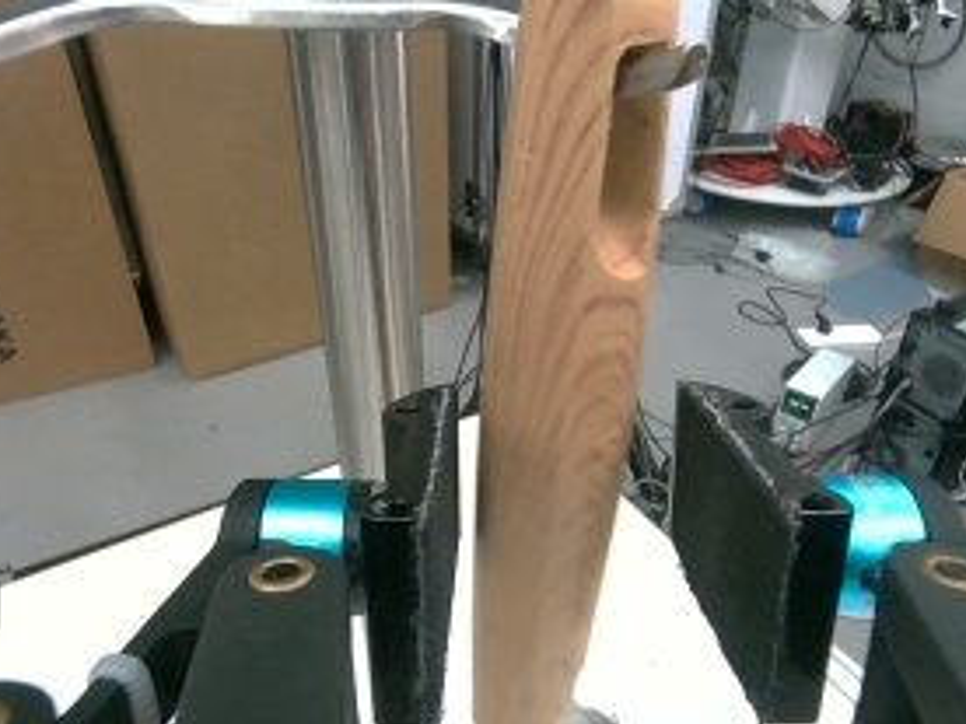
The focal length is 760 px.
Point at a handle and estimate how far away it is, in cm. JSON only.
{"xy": [586, 138], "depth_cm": 7.8}
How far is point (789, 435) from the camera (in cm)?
165.0
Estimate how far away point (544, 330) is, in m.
0.087
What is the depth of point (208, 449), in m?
1.630
